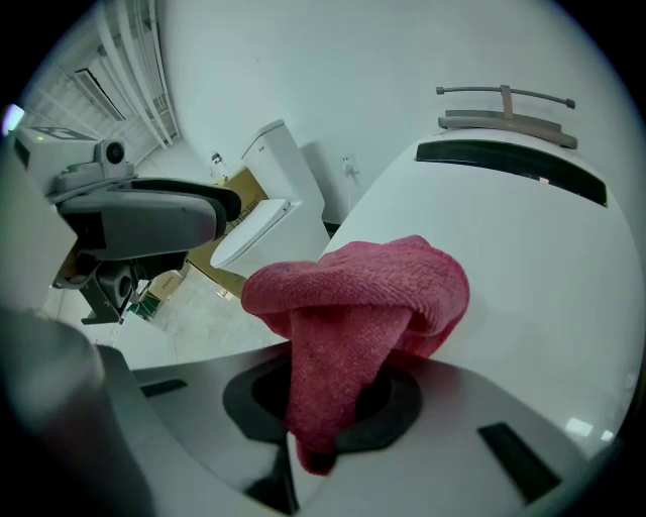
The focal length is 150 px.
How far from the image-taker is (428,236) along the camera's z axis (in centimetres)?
13.4

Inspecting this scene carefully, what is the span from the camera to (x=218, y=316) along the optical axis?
1152 millimetres

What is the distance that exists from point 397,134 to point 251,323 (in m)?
1.219

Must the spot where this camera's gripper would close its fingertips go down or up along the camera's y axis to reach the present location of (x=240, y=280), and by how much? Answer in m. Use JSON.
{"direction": "down", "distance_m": 0.094}

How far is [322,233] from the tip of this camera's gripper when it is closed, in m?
0.714

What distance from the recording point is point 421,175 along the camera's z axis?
0.181 meters

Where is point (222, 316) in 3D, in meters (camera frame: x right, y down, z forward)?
(-0.877, 0.478, 1.121)

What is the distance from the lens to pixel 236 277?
3.397 ft

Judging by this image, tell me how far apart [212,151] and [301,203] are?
219.8 centimetres

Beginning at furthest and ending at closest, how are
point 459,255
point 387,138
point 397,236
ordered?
point 387,138 → point 397,236 → point 459,255

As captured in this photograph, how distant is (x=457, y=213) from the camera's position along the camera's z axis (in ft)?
0.411

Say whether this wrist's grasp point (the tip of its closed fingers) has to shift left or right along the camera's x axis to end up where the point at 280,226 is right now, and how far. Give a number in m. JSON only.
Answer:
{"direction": "left", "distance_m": 0.182}

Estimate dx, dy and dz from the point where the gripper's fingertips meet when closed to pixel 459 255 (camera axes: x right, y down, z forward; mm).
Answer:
(124, -57, 1)

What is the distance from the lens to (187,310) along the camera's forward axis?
5.155ft

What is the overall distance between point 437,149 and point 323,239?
0.668 m

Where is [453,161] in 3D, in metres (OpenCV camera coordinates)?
(0.184, -0.143, 0.155)

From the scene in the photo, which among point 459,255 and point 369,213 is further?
point 369,213

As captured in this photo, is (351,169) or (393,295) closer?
(393,295)

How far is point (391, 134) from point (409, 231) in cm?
44.2

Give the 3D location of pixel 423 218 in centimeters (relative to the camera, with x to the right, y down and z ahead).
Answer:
(10.8, -4.6, 14.7)

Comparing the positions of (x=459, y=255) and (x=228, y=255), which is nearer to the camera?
(x=459, y=255)

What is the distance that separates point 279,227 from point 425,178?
0.554 m

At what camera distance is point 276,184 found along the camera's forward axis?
0.669m

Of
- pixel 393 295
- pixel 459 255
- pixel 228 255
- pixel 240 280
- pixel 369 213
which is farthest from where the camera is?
pixel 240 280

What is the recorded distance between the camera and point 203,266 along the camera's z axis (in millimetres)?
841

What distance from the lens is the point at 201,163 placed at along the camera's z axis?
8.411ft

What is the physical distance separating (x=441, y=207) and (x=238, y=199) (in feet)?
0.650
